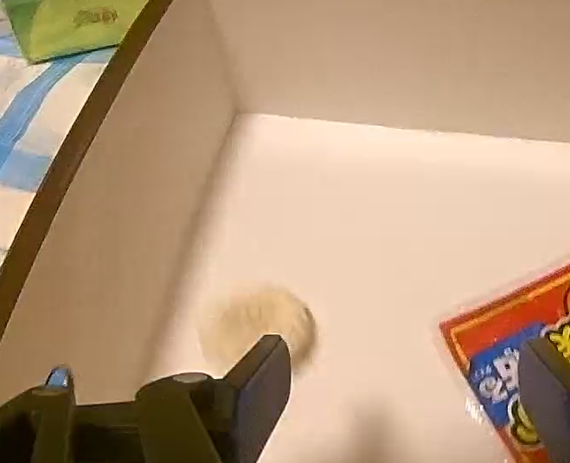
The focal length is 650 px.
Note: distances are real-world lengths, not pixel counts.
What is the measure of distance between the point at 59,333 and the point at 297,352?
0.111 metres

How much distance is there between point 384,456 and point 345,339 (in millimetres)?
58

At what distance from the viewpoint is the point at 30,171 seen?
1.257 feet

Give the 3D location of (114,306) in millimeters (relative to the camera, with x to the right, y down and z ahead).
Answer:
(-72, 32, 265)

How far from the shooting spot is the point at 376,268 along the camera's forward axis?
31.0cm

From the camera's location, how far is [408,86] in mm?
325

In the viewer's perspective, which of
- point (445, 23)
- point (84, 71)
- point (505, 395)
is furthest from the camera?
point (84, 71)

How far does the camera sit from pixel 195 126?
12.66 inches

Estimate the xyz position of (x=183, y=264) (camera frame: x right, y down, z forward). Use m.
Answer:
(-0.051, 0.016, 0.320)

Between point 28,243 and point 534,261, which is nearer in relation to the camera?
point 28,243

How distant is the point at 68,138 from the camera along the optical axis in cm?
23.0

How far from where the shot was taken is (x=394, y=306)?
0.297m

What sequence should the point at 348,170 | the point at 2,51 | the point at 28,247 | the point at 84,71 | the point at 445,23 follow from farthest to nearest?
1. the point at 2,51
2. the point at 84,71
3. the point at 348,170
4. the point at 445,23
5. the point at 28,247

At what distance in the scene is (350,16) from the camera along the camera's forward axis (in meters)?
0.296

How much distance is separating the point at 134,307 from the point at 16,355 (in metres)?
0.084

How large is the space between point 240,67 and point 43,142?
5.70 inches

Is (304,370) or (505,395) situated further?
(304,370)

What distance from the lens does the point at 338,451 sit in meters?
0.264

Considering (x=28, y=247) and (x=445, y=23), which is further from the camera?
(x=445, y=23)

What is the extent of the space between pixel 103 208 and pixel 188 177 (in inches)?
3.14

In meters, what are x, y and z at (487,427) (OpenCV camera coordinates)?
(0.083, 0.084, 0.257)

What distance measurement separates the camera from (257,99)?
36.5cm

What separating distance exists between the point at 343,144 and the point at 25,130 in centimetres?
21.5
